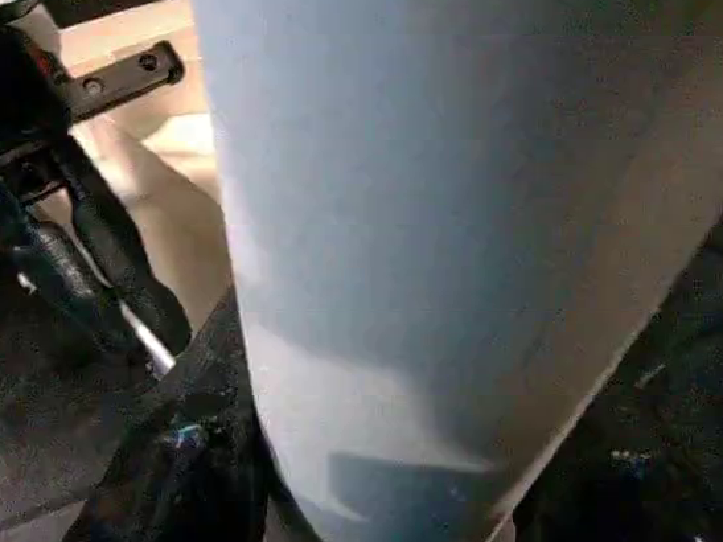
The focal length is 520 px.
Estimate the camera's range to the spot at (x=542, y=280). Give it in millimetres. I'd say 48 mm.
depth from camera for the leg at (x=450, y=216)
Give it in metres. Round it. 0.04 m from the camera.
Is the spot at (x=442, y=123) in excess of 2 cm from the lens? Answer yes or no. Yes
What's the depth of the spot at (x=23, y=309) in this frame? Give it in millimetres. Around 197 mm.
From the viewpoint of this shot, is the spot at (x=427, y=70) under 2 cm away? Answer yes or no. No
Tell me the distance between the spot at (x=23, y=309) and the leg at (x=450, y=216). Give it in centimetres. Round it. They're about 21 cm apart.
